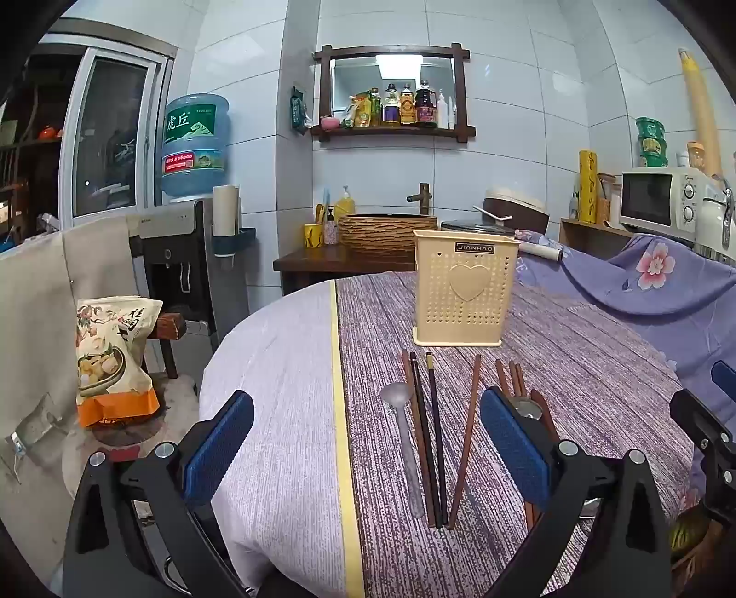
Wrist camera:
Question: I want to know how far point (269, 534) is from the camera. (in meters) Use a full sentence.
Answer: Point (269, 534) appears at a camera distance of 0.14 m.

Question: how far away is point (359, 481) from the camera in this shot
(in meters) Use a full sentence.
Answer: The estimated depth of point (359, 481) from the camera is 0.19 m.

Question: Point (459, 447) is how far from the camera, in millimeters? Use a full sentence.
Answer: The estimated depth of point (459, 447) from the camera is 218 mm.

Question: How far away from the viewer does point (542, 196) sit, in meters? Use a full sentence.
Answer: Looking through the camera, point (542, 196) is about 1.15 m away.

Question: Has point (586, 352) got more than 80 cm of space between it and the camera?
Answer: nope

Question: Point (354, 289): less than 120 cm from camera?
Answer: yep

